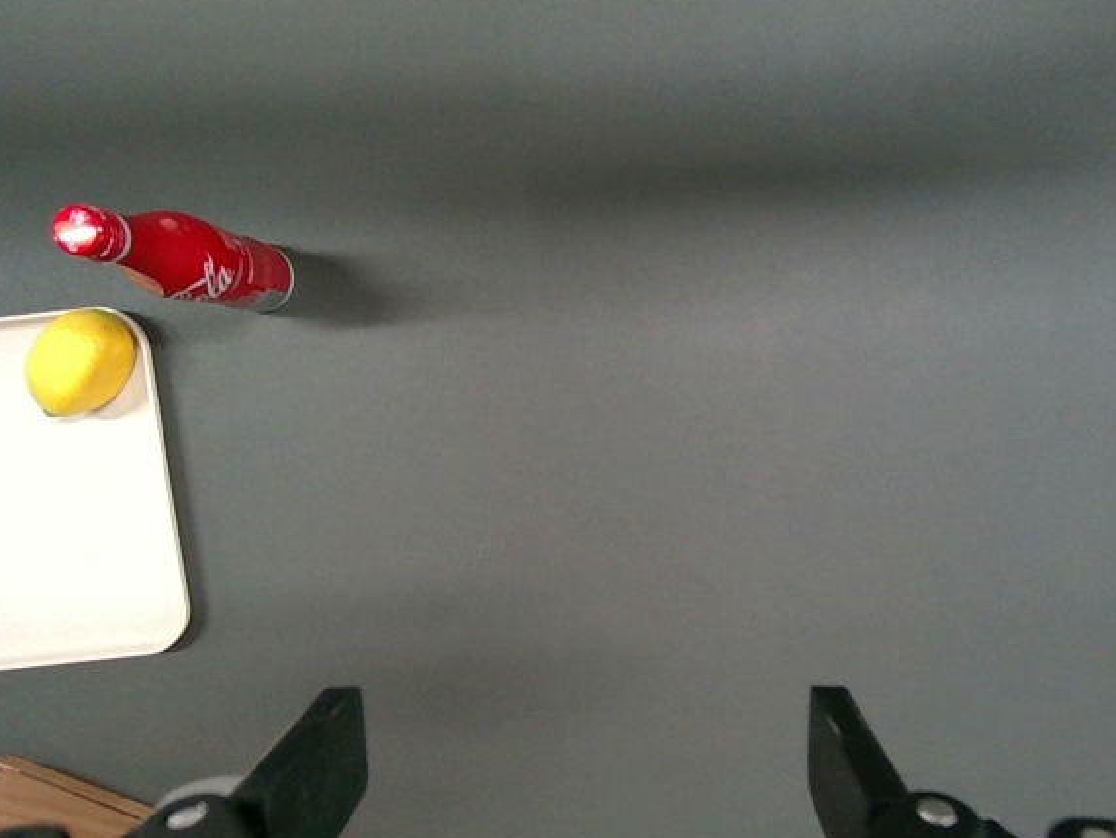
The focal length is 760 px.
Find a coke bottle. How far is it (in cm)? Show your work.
Position in the image: (171, 253)
Edge pixels: (158, 294), (184, 216)
Span in the image = sqrt((184 - 158)**2 + (294 - 216)**2) = 82 px
True span ~ 5.0 cm
Distance = focal length * true span / span in the image = 760 * 5.0 / 82 = 46.3 cm
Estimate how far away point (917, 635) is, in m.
0.587
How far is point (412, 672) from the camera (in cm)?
58.7
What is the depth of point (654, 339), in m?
0.570
